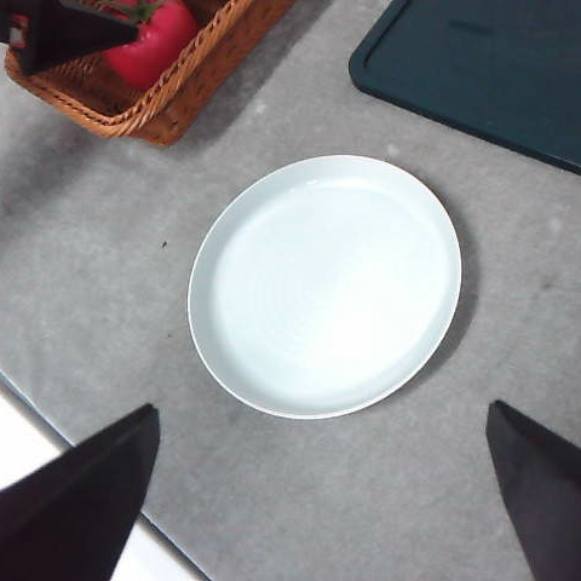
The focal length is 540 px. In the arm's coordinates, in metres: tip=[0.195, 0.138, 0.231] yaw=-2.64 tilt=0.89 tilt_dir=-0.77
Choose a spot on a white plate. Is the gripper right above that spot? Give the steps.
White plate: pixel (326, 281)
Spot straight below the gripper: (447, 507)
Offset right in the image: about -0.067 m
Offset up in the image: about 0.143 m
Image right, in the arm's axes = (cos(yaw), sin(yaw)) = (cos(-2.64), sin(-2.64)) = (-0.877, -0.481)
Image up, in the arm's axes = (-sin(yaw), cos(yaw)) = (0.481, -0.877)
Move = offset right * image right + offset up * image up = -0.067 * (-0.877, -0.481) + 0.143 * (0.481, -0.877) = (0.128, -0.093) m
Target = tip + move = (0.195, 0.138) + (0.128, -0.093) = (0.323, 0.045) m
Distance to move = sqrt(0.128^2 + (-0.093)^2) = 0.158 m
Lined up (within 0.02 m)? 0.158 >= 0.02, so no
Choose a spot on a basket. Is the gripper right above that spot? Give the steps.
Basket: pixel (166, 114)
Spot straight below the gripper: (447, 507)
Offset right in the image: about -0.187 m
Offset up in the image: about 0.289 m
Image right, in the arm's axes = (cos(yaw), sin(yaw)) = (cos(-2.64), sin(-2.64)) = (-0.877, -0.481)
Image up, in the arm's axes = (-sin(yaw), cos(yaw)) = (0.481, -0.877)
Move = offset right * image right + offset up * image up = -0.187 * (-0.877, -0.481) + 0.289 * (0.481, -0.877) = (0.303, -0.164) m
Target = tip + move = (0.195, 0.138) + (0.303, -0.164) = (0.498, -0.026) m
Distance to move = sqrt(0.303^2 + (-0.164)^2) = 0.345 m
Lined up (within 0.02 m)? 0.345 >= 0.02, so no
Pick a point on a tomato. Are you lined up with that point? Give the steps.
Tomato: pixel (166, 23)
Spot straight below the gripper: (447, 507)
Offset right in the image: about -0.182 m
Offset up in the image: about 0.361 m
Image right, in the arm's axes = (cos(yaw), sin(yaw)) = (cos(-2.64), sin(-2.64)) = (-0.877, -0.481)
Image up, in the arm's axes = (-sin(yaw), cos(yaw)) = (0.481, -0.877)
Move = offset right * image right + offset up * image up = -0.182 * (-0.877, -0.481) + 0.361 * (0.481, -0.877) = (0.333, -0.229) m
Target = tip + move = (0.195, 0.138) + (0.333, -0.229) = (0.528, -0.091) m
Distance to move = sqrt(0.333^2 + (-0.229)^2) = 0.404 m
Lined up (within 0.02 m)? 0.404 >= 0.02, so no
